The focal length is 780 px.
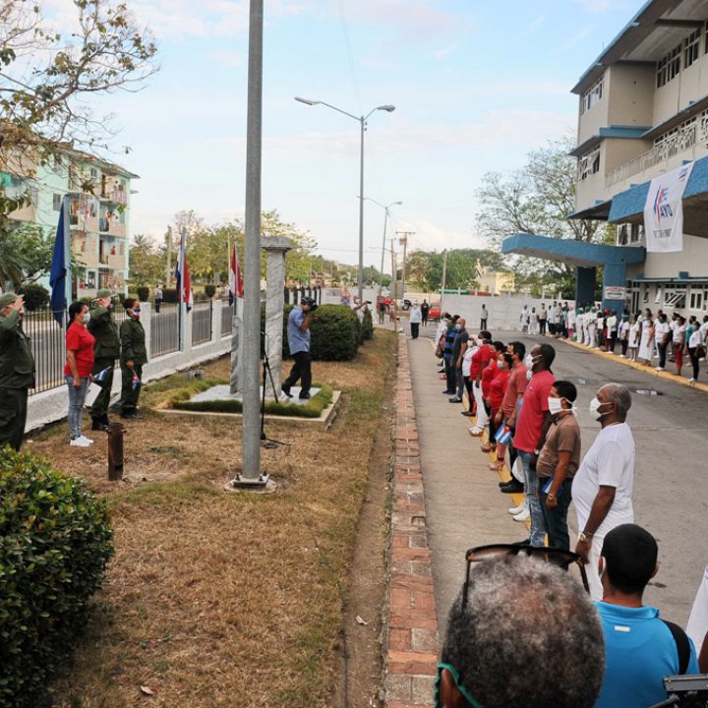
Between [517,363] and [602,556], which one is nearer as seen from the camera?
[602,556]

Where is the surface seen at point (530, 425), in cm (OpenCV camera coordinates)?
(145, 59, 641)

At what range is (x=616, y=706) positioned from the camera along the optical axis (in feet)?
7.86

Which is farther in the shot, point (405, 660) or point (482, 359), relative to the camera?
point (482, 359)

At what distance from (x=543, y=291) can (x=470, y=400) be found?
53.3 m

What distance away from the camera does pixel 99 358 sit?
31.7ft

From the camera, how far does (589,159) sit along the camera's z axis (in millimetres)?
38656

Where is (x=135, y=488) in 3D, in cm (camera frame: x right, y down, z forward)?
(-204, 125, 728)

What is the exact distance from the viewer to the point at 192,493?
7152 mm

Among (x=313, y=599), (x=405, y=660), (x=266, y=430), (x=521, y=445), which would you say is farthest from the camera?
(x=266, y=430)

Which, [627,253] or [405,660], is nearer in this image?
[405,660]

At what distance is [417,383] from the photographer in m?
18.7

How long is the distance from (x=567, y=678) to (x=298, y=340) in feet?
35.6

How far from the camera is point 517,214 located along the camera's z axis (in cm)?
5181

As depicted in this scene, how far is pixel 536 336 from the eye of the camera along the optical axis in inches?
1529

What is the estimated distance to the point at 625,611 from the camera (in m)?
2.58

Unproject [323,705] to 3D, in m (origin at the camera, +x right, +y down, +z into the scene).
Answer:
(-0.16, 1.81, 4.01)

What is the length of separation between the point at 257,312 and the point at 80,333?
8.60 feet

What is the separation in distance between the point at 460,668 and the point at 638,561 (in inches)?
55.0

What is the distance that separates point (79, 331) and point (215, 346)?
10363mm

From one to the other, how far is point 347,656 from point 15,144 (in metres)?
7.30

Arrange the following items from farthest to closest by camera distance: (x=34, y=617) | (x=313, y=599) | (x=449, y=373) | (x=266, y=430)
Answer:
(x=449, y=373), (x=266, y=430), (x=313, y=599), (x=34, y=617)

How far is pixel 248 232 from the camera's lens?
287 inches
